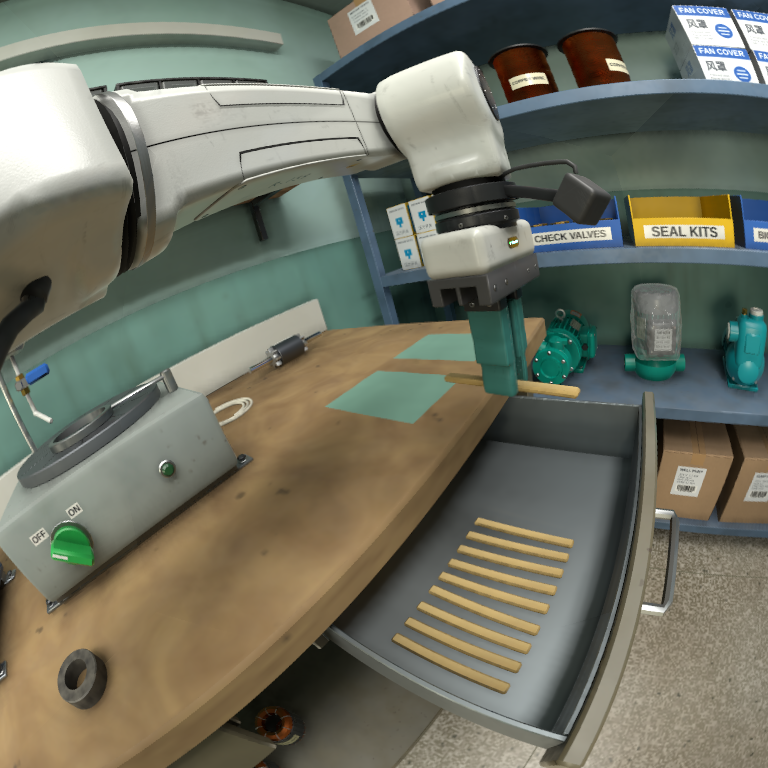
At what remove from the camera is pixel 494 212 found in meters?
0.193

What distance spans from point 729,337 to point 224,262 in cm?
134.3

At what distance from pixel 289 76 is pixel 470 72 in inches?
44.77

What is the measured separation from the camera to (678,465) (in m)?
0.696

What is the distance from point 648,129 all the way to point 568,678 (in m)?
1.288

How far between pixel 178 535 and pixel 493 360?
0.348 m

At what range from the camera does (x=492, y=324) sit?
0.236 meters

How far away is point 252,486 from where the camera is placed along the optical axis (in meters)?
0.339

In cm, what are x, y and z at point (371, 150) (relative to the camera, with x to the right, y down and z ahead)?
(-0.8, -15.3, 18.4)

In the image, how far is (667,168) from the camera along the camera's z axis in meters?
0.642

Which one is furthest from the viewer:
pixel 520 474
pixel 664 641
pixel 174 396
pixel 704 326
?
pixel 704 326

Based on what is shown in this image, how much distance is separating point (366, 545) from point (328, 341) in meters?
0.671

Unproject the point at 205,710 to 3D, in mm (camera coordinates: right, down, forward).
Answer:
(-114, 209, 120)

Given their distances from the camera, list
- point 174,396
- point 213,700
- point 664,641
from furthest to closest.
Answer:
point 664,641
point 174,396
point 213,700

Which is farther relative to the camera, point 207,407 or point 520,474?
point 520,474

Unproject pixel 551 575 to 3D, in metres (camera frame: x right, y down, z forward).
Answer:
(0.178, 0.203, 0.287)

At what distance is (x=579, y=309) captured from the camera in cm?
108.4

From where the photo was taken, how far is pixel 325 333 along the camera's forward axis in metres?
0.953

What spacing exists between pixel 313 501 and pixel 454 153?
0.304 m

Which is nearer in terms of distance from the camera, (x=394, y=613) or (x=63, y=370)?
(x=394, y=613)

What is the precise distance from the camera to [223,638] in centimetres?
16.8

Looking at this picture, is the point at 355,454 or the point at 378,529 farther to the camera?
the point at 355,454

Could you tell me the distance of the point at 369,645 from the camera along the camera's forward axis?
0.276 m
